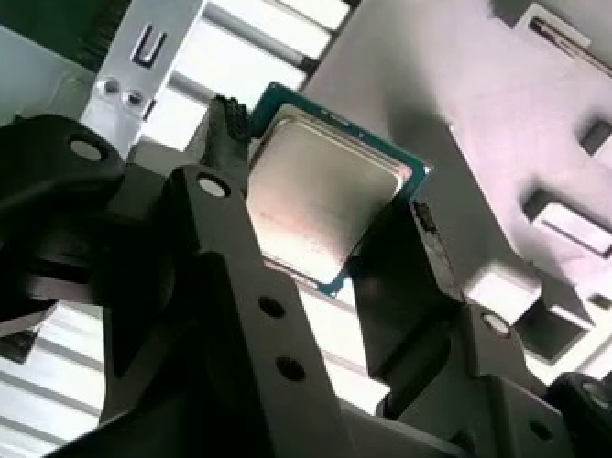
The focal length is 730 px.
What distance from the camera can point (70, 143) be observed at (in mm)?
106

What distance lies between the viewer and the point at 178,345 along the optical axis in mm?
93

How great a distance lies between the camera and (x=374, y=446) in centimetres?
8.5

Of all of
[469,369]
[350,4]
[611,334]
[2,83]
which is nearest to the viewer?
[469,369]

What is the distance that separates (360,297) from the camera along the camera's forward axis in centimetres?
15.2

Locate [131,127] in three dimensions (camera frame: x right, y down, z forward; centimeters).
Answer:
(-4.8, -2.8, 19.7)

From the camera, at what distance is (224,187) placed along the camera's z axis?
0.374 feet

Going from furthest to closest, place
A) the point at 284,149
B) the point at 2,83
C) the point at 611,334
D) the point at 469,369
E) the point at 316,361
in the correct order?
the point at 611,334 > the point at 2,83 > the point at 284,149 > the point at 469,369 > the point at 316,361

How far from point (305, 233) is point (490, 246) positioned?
0.140 metres

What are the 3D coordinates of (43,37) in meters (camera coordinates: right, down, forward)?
(-0.075, -0.055, 0.203)

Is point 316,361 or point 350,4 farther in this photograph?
point 350,4

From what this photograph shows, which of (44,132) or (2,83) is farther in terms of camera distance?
(2,83)

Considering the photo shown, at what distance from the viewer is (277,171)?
14.3 centimetres

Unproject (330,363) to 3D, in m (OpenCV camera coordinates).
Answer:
(0.016, 0.088, 0.473)

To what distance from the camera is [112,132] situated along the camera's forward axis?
0.650 feet

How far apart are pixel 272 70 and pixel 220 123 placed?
0.783 feet

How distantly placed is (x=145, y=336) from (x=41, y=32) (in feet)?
0.448

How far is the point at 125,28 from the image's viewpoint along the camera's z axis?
7.21 inches

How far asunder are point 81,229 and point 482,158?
1.054ft

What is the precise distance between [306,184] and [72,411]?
397mm

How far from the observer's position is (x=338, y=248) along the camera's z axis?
0.503 ft

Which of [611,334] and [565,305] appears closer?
[565,305]

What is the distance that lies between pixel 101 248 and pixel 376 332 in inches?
2.34
